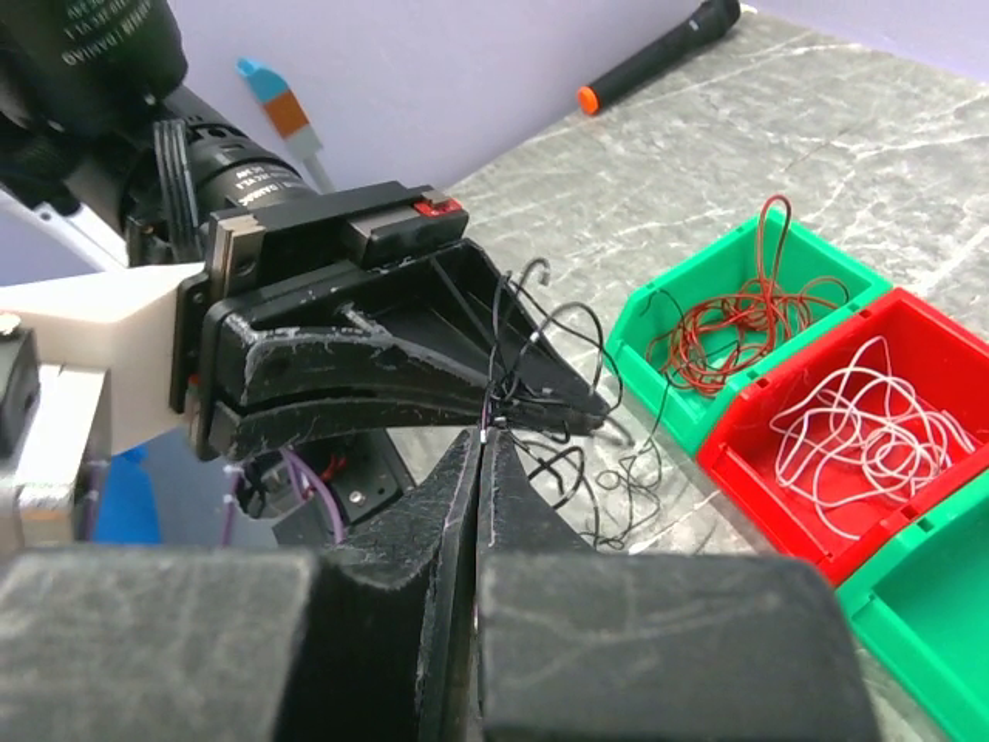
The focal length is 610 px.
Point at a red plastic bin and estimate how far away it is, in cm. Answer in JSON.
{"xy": [938, 356], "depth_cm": 40.5}
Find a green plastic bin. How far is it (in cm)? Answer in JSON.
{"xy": [722, 266], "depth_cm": 49.7}
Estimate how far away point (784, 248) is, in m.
0.484
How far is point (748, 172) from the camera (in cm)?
63.9
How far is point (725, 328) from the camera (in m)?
0.524
